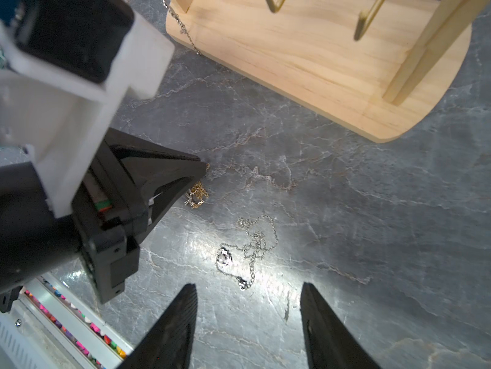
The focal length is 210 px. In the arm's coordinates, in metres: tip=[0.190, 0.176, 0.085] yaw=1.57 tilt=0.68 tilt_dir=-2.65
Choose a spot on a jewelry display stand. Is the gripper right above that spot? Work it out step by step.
Jewelry display stand: pixel (374, 82)
Going straight down, the gripper lands at: (281, 259)
Error right in the picture ≈ 0.070 m
Error up in the picture ≈ 0.118 m
Picture right, in the arm's axes = (cos(yaw), sin(yaw)) = (cos(1.57), sin(1.57)) = (0.001, 1.000)
Picture up, in the arm's axes = (-sin(yaw), cos(yaw)) = (-1.000, 0.001)
Move = error right * picture right + error up * picture up = 0.070 * (0.001, 1.000) + 0.118 * (-1.000, 0.001) = (-0.118, 0.070) m
Target = tip + move = (0.190, 0.176) + (-0.118, 0.070) = (0.072, 0.246) m
Distance to move = sqrt((-0.118)^2 + 0.070^2) = 0.137 m
Lined up (within 0.02 m)? 0.137 >= 0.02, so no
